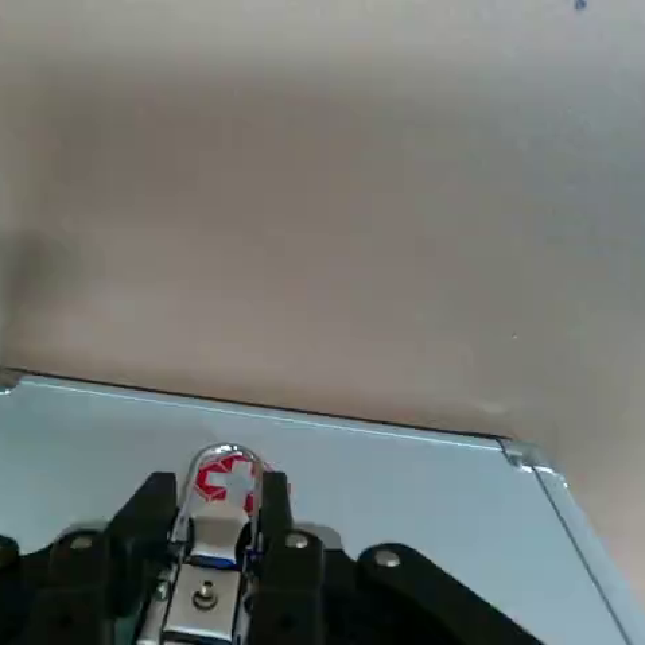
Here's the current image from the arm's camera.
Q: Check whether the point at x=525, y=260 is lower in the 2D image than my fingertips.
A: no
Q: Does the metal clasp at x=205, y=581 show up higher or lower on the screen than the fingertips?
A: lower
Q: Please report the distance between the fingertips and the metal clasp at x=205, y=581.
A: 2.6 centimetres
